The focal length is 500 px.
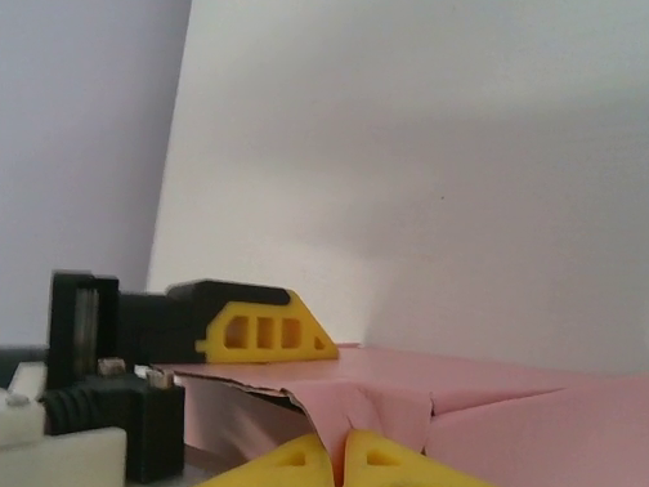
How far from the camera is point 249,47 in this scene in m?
0.467

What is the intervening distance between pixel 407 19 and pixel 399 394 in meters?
0.247

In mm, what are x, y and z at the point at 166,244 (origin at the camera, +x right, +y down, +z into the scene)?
(-189, 1, 606)

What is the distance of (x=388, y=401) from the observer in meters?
0.094

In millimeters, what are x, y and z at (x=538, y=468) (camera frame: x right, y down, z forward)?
(50, 53, 115)

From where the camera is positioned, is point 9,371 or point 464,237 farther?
point 464,237

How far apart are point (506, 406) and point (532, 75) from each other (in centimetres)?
15.7

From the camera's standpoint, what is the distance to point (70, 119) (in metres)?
0.649

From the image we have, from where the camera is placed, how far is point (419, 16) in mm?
278

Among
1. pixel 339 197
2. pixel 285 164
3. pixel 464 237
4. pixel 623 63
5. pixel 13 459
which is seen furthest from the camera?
pixel 285 164

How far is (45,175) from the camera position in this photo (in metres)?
0.644

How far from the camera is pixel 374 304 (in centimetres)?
27.8

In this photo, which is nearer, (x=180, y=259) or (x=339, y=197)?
(x=339, y=197)

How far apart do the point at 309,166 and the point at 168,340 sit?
224 mm

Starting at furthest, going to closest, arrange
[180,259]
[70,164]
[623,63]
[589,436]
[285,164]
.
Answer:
[70,164] → [180,259] → [285,164] → [623,63] → [589,436]

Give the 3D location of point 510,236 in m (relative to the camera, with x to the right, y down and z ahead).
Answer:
(0.079, -0.003, 0.211)

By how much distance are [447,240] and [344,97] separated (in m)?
0.136

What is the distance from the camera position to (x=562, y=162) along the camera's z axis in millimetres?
196

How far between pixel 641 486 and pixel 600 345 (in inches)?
1.83

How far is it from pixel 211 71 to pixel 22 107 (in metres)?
0.261

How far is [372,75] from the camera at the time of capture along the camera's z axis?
306mm

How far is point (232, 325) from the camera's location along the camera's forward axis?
163mm

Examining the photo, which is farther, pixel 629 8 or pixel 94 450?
pixel 629 8
